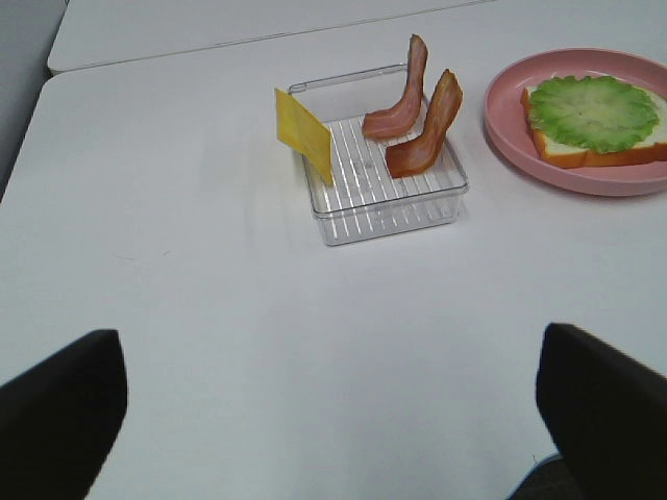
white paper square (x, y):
no white paper square visible
